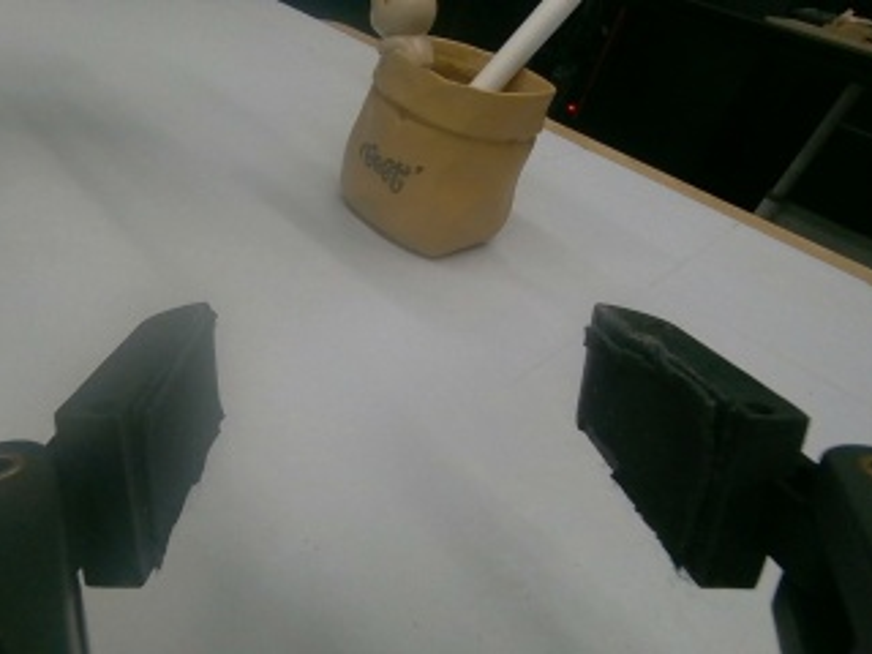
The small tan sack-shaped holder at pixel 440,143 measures 8 cm across.
